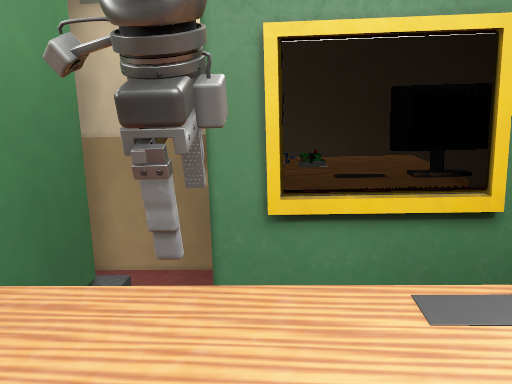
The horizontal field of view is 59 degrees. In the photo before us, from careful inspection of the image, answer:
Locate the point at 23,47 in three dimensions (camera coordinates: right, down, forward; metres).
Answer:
(-1.068, -0.664, 2.091)

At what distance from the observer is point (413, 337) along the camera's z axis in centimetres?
85.1

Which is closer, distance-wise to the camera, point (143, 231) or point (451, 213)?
point (451, 213)

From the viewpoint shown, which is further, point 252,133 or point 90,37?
point 90,37

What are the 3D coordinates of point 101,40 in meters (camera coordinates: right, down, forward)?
(-0.118, -0.116, 0.349)

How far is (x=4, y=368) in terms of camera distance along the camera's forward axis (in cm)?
79.0

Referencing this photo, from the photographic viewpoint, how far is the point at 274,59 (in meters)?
1.677

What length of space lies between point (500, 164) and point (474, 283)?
0.503 m

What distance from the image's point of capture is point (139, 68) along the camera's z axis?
0.321 m

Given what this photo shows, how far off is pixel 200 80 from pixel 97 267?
3.369 meters

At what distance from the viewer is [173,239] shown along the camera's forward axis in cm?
34.5

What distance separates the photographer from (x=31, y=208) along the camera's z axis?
84.04 inches

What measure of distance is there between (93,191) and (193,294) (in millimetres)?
2495

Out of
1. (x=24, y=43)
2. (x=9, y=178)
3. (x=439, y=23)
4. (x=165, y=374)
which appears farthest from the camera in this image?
(x=24, y=43)

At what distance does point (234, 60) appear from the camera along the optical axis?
174.4cm

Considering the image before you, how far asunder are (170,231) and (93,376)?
54.5 centimetres

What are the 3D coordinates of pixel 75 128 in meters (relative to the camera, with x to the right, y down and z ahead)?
(-1.030, -0.362, 2.596)

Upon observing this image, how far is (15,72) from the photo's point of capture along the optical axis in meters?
2.025

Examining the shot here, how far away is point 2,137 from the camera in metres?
1.925

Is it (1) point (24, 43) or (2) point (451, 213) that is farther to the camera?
(1) point (24, 43)

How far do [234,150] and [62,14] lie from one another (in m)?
1.409

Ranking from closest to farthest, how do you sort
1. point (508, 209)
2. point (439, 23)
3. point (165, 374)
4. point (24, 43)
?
point (165, 374) < point (439, 23) < point (508, 209) < point (24, 43)

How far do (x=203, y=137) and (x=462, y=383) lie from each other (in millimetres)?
2669
